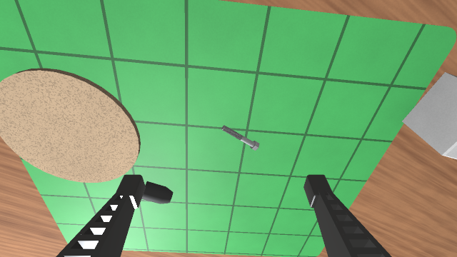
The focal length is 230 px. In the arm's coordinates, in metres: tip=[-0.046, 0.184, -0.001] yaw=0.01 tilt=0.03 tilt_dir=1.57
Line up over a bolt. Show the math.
Bolt: pixel (241, 138)
Where the gripper would land: (225, 142)
Error right in the picture ≈ 0.012 m
Error up in the picture ≈ 0.008 m
Picture right, in the arm's axes = (cos(yaw), sin(yaw)) = (cos(0.01), sin(0.01)) = (1.000, 0.010)
Picture up, in the arm's axes = (-sin(yaw), cos(yaw)) = (-0.010, 1.000)
Move = error right × picture right + error up × picture up = 0.012 × (1.000, 0.010) + 0.008 × (-0.010, 1.000) = (0.012, 0.008) m
New position = tip + move = (-0.046, 0.184) + (0.012, 0.008) = (-0.034, 0.192) m
Length of the move = √(0.012² + 0.008²) = 0.014 m
Lined up before the move (within 0.02 m)? 0.014 < 0.02, so yes
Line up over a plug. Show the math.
Plug: pixel (157, 193)
Where the gripper would land: (225, 142)
Error right in the picture ≈ -0.054 m
Error up in the picture ≈ -0.043 m
Picture right, in the arm's axes = (cos(yaw), sin(yaw)) = (cos(0.01), sin(0.01)) = (1.000, 0.010)
Picture up, in the arm's axes = (-sin(yaw), cos(yaw)) = (-0.010, 1.000)
Move = error right × picture right + error up × picture up = -0.054 × (1.000, 0.010) + (-0.043) × (-0.010, 1.000) = (-0.054, -0.044) m
New position = tip + move = (-0.046, 0.184) + (-0.054, -0.044) = (-0.100, 0.140) m
Length of the move = √((-0.054)² + (-0.044)²) = 0.070 m
Lined up before the move (within 0.02 m)? 0.070 ≥ 0.02, so no
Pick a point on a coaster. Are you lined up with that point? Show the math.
Coaster: pixel (67, 126)
Where the gripper would land: (225, 142)
Error right in the picture ≈ -0.108 m
Error up in the picture ≈ 0.017 m
Picture right, in the arm's axes = (cos(yaw), sin(yaw)) = (cos(0.01), sin(0.01)) = (1.000, 0.010)
Picture up, in the arm's axes = (-sin(yaw), cos(yaw)) = (-0.010, 1.000)
Move = error right × picture right + error up × picture up = -0.108 × (1.000, 0.010) + 0.017 × (-0.010, 1.000) = (-0.108, 0.016) m
New position = tip + move = (-0.046, 0.184) + (-0.108, 0.016) = (-0.154, 0.200) m
Length of the move = √((-0.108)² + 0.016²) = 0.109 m
Lined up (within 0.02 m)? 0.109 ≥ 0.02, so no
